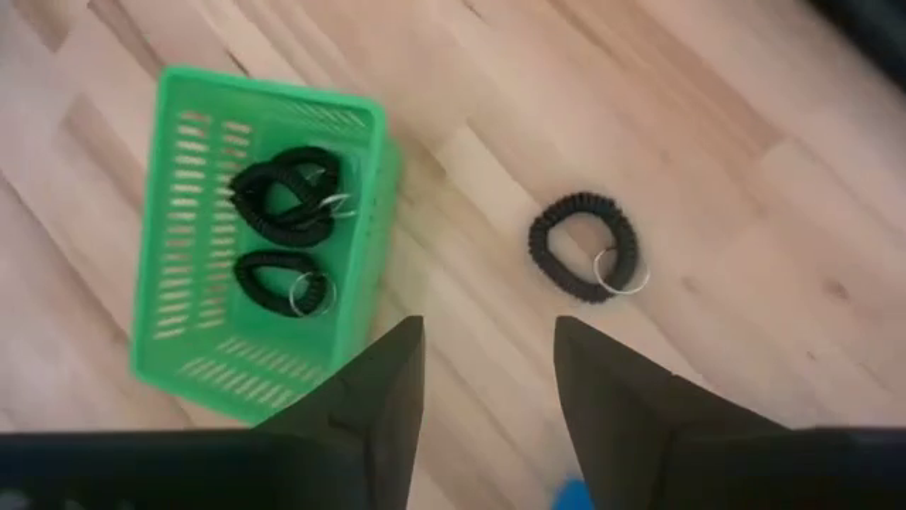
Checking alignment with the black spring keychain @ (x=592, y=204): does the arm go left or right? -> Pretty sure it's right.
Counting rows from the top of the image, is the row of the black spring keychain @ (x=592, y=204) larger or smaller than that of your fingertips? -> The row number is smaller for the black spring keychain @ (x=592, y=204).
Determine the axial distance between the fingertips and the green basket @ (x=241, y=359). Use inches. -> 4.7 in.
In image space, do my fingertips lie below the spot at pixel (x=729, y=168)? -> Yes.
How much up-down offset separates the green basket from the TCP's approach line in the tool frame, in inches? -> That's 3.3 in down, gripper frame.
